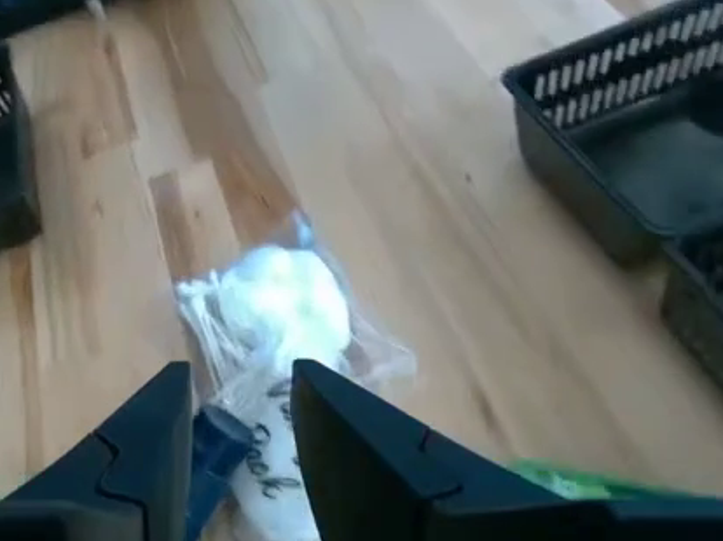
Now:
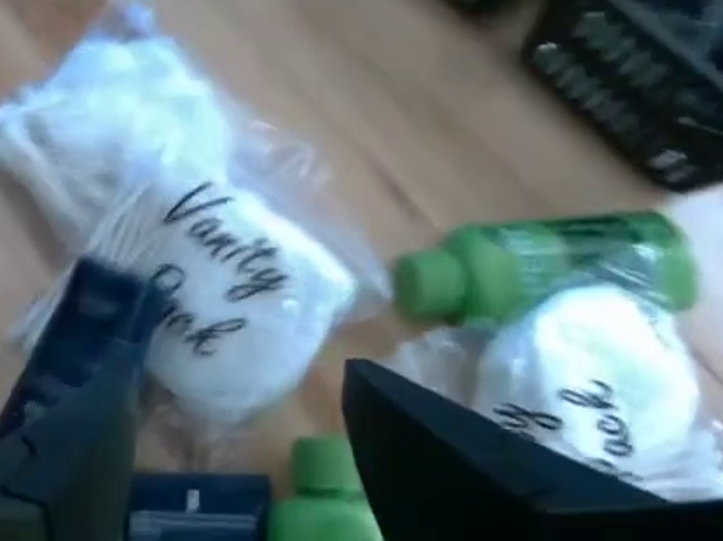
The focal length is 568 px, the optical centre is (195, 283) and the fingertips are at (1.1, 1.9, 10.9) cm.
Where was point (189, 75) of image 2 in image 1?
[325, 286]
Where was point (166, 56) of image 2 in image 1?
[311, 269]
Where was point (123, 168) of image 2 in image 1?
[256, 347]
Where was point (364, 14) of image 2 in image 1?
[508, 249]
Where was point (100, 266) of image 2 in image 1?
[208, 416]
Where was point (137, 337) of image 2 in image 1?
[222, 470]
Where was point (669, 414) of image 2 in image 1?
out of view
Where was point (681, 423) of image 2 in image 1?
out of view
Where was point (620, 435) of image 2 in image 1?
out of view
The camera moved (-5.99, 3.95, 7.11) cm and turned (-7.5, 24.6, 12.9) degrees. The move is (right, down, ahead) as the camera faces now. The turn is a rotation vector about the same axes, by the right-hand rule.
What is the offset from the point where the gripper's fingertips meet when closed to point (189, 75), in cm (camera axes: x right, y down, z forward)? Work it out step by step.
Same point in image 1: (325, 286)
Lens distortion: small
Without the rotation = (325, 286) rotated by (7.5, -24.6, -12.9) degrees = (68, 209)
Shift in y = 209 - 75 = 134 px
Pixels from centre = 209 - 283 = -74 px
Depth = (focal length * move down - pixels from centre * move ahead) / shift = (568 * 3.95 - (-74) * 7.11) / 134 = (2243.6 - (-526.14)) / 134 = 2769.74 / 134 = 20.7 cm
Right of the camera = (x - centre x) * depth / focal length = (189 - 195) * 20.7 / 568 = -0.2 cm
Down from the camera = (y - centre y) * depth / focal length = (75 - 283) * 20.7 / 568 = -7.6 cm
Offset = (right, down, depth) - fingertips = (-0.2, -7.6, 20.7) - (1.1, 1.9, 10.9) = (-1.3, -9.5, 9.8) cm
Between the fingers? no
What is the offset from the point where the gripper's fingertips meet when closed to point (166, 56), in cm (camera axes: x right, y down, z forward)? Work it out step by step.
Same point in image 1: (311, 269)
Lens distortion: small
Without the rotation = (311, 269) rotated by (7.5, -24.6, -12.9) degrees = (50, 195)
Shift in y = 195 - 56 = 139 px
Pixels from centre = 195 - 283 = -88 px
Depth = (focal length * move down - pixels from centre * move ahead) / shift = (568 * 3.95 - (-88) * 7.11) / 139 = (2243.6 - (-625.68)) / 139 = 2869.28 / 139 = 20.6 cm
Right of the camera = (x - centre x) * depth / focal length = (166 - 195) * 20.6 / 568 = -1.1 cm
Down from the camera = (y - centre y) * depth / focal length = (56 - 283) * 20.6 / 568 = -8.2 cm
Offset = (right, down, depth) - fingertips = (-1.1, -8.2, 20.6) - (1.1, 1.9, 10.9) = (-2.2, -10.1, 9.7) cm
Between the fingers? no
